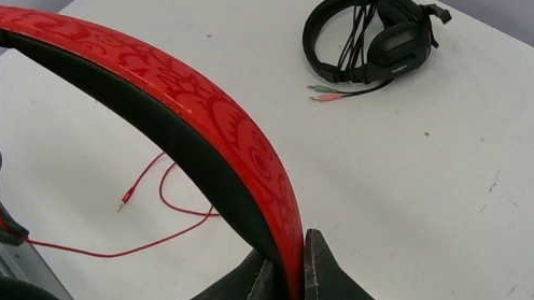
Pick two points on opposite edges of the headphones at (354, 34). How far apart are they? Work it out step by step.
True span ≈ 19.6 cm
Edge pixels: (303, 34), (433, 34)
Apparent span = 433 − 303 = 130 px
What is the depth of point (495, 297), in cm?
48.2
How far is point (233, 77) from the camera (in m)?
0.672
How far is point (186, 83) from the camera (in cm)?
10.5
